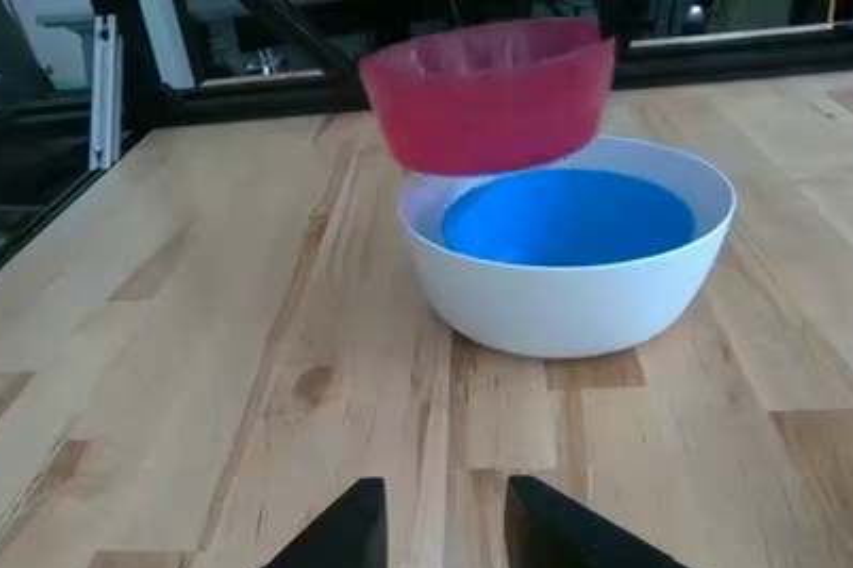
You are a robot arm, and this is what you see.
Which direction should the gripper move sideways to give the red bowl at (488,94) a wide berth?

left

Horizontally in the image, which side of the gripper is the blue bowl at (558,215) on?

right

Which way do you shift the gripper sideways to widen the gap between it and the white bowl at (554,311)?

left

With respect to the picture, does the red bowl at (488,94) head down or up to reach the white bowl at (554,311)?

down

